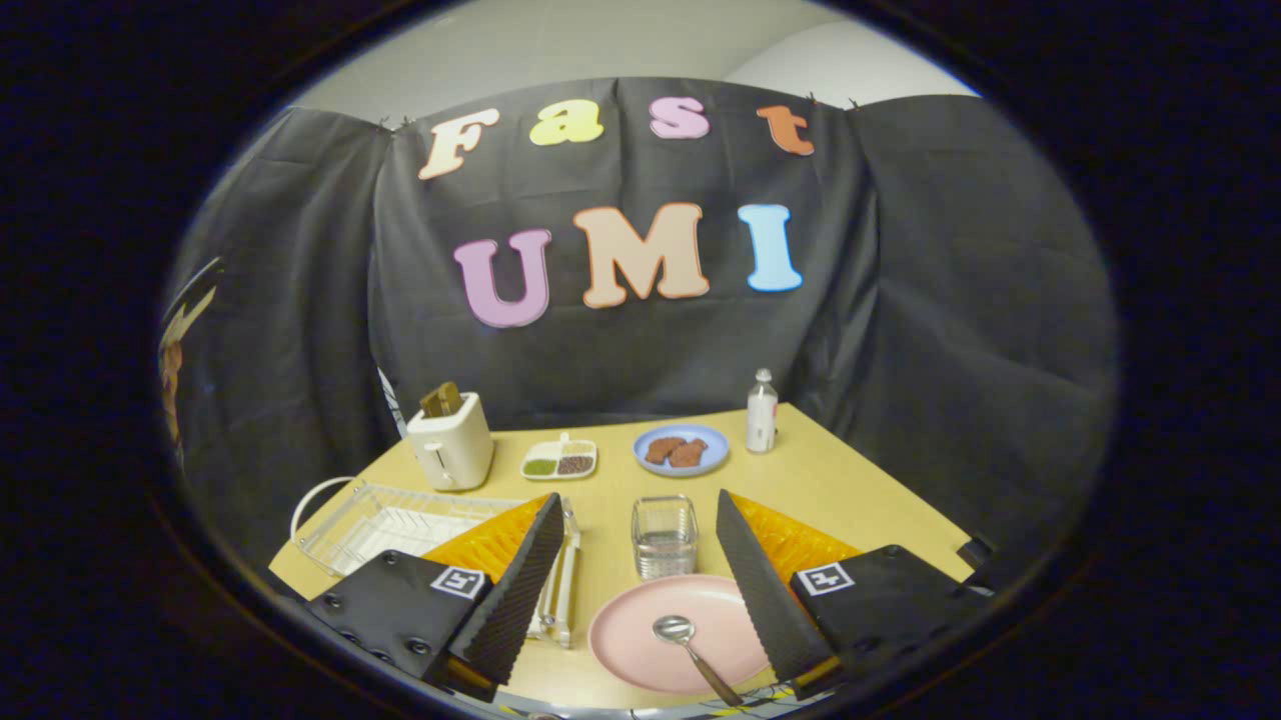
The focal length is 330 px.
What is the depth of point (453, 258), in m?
0.790
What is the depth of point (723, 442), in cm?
66.5
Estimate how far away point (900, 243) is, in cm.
69.9
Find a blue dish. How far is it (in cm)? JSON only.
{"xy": [674, 431], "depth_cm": 73.4}
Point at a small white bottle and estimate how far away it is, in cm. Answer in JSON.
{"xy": [763, 401], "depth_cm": 63.2}
